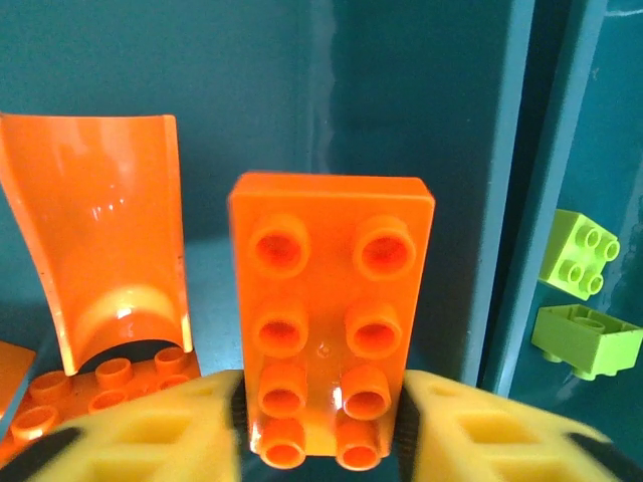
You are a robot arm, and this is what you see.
If you stood in front of the camera, facing it, which way, right or left, would you turn your head to look straight at the teal tub seen at (x=422, y=100)? -> left
To get the teal tub seen at (x=422, y=100) out of the picture by the longest sideways route, do I slide it right or left? -> left
